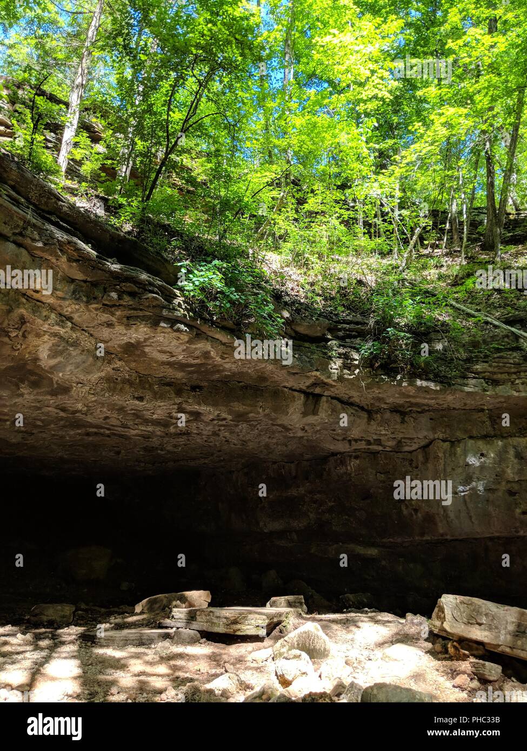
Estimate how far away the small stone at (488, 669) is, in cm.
466.0
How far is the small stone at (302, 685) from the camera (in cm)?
410.9
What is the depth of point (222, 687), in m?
4.18
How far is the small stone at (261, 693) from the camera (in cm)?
379.7
